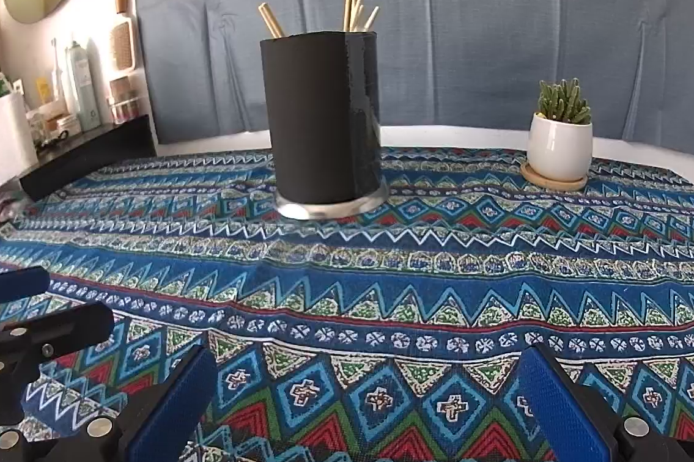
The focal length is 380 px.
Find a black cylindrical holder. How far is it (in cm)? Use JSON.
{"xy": [321, 76], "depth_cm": 28.1}
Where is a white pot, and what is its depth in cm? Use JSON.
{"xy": [559, 148], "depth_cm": 35.5}
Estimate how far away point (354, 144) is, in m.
0.32
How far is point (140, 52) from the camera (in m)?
0.61
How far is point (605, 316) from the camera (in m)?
0.20
